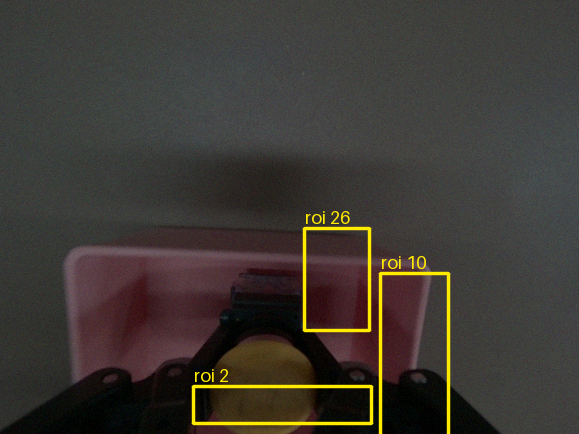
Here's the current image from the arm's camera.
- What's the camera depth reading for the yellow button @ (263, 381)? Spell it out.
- One hundred twenty-one millimetres
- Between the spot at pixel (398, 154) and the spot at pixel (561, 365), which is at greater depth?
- The spot at pixel (561, 365)
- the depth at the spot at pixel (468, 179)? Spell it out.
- Two hundred sixteen millimetres
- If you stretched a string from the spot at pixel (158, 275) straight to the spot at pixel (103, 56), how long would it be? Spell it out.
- One hundred twenty-three millimetres
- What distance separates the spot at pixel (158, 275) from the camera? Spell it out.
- Two hundred four millimetres
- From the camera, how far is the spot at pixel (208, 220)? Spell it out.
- Two hundred three millimetres
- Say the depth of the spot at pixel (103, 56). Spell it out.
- One hundred eighty-three millimetres
